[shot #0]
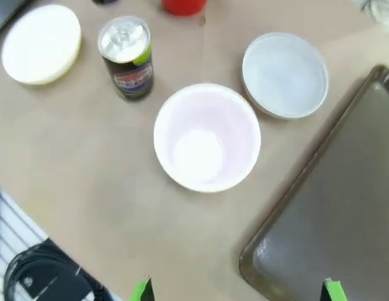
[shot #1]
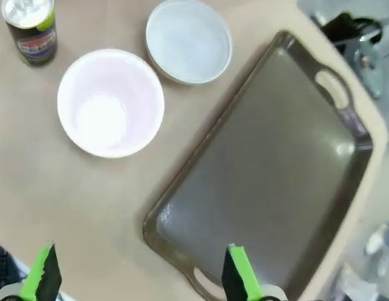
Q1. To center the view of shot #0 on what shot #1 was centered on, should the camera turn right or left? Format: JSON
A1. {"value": "right"}

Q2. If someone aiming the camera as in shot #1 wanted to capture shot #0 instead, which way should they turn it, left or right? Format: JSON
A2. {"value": "left"}

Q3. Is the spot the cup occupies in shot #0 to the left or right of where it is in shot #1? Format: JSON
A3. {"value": "right"}

